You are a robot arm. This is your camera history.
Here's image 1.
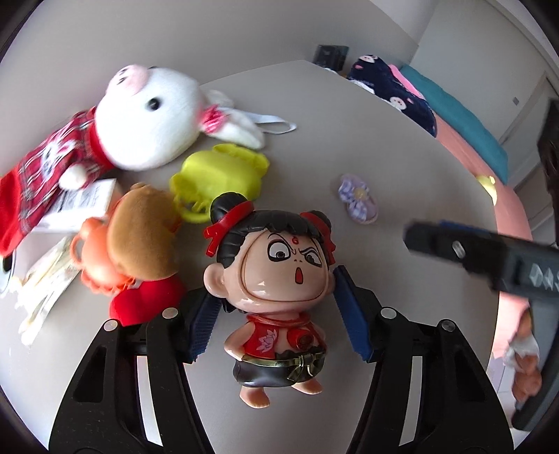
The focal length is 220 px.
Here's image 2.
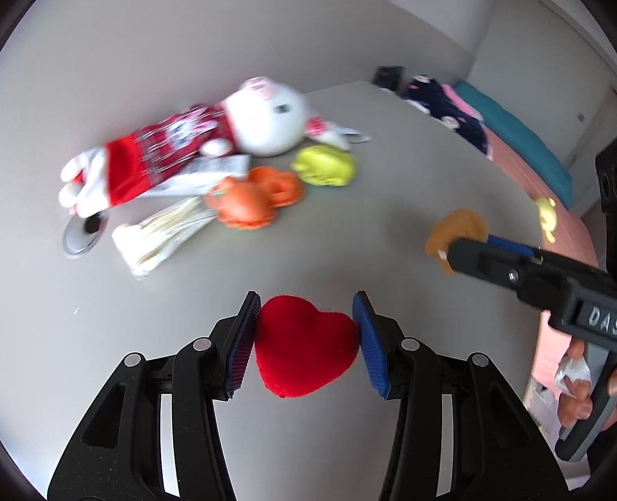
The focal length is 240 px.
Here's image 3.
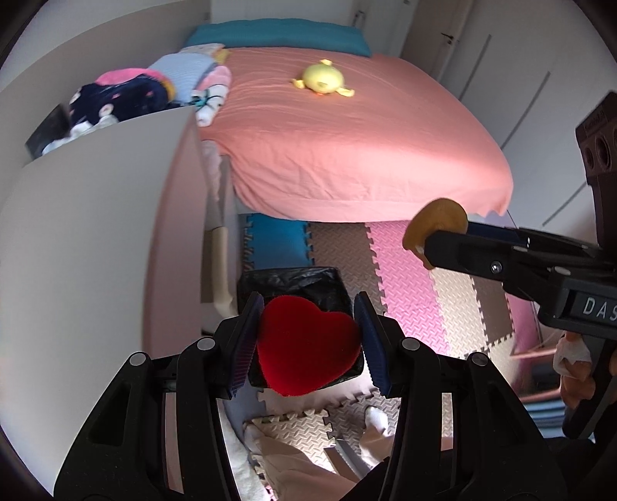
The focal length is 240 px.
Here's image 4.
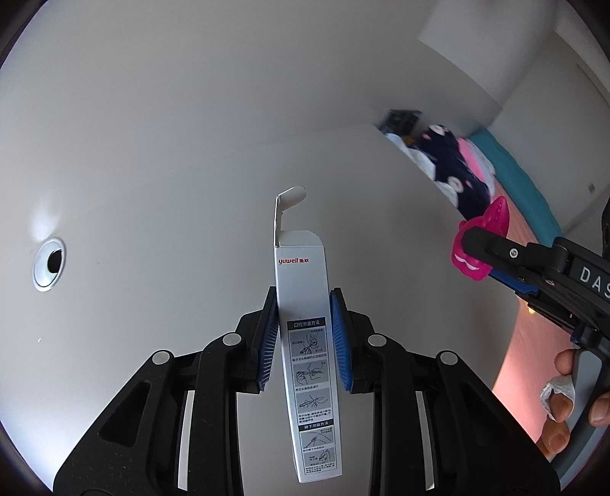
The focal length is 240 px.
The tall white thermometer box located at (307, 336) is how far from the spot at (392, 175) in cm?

34.2 cm

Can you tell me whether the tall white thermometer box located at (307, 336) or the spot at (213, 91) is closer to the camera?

the tall white thermometer box located at (307, 336)

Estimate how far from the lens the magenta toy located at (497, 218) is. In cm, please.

10.8 cm

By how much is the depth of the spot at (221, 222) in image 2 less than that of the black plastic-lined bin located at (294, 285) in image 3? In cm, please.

57.2 cm

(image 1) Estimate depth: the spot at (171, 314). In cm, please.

7.1 cm

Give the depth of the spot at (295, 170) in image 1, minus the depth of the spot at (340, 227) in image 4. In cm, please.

-9.9 cm

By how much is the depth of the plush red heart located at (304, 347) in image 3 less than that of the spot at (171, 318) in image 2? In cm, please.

5.9 cm

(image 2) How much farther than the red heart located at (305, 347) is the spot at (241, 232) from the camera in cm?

10.2 cm

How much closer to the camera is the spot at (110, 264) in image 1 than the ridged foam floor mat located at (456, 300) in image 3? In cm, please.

90.7 cm

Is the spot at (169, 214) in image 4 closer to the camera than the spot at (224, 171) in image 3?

yep

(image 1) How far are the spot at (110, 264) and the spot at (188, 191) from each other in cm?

6.5 cm

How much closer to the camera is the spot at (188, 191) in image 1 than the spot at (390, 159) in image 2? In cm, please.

16.6 cm

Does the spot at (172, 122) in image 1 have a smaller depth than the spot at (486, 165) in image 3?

yep

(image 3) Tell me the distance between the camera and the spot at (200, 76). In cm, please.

66.4 cm

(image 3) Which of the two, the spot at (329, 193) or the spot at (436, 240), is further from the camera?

the spot at (329, 193)

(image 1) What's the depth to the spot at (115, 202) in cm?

11.2 cm

